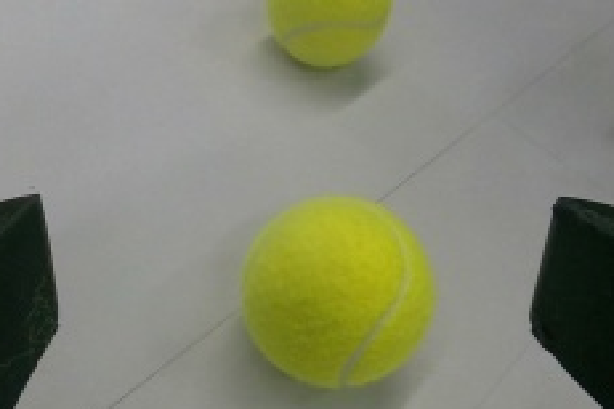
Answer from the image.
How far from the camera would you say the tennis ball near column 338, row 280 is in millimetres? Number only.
173
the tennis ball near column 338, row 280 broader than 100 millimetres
No.
